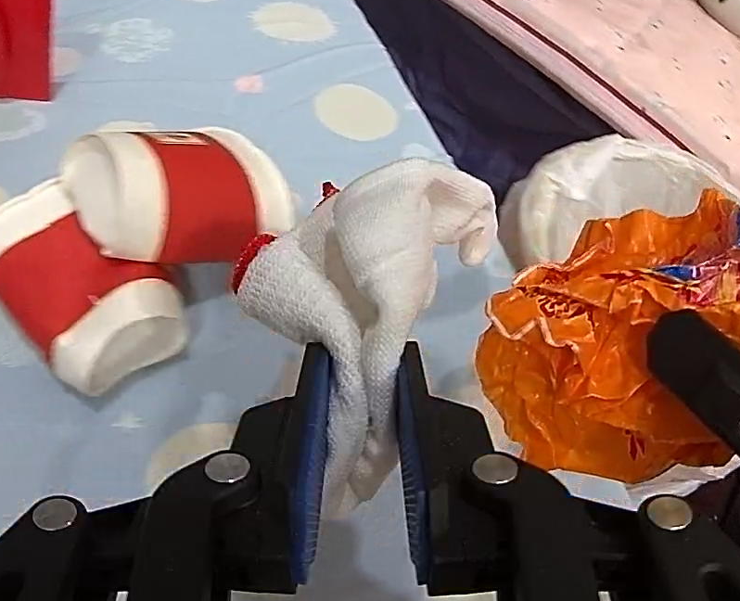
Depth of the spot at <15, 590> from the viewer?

2.2 inches

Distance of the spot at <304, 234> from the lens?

5.1 inches

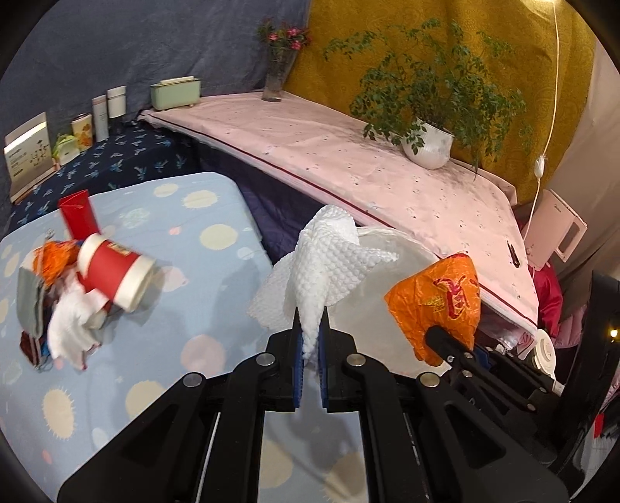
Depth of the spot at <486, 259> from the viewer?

14.4 inches

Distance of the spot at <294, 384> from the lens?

2.8 inches

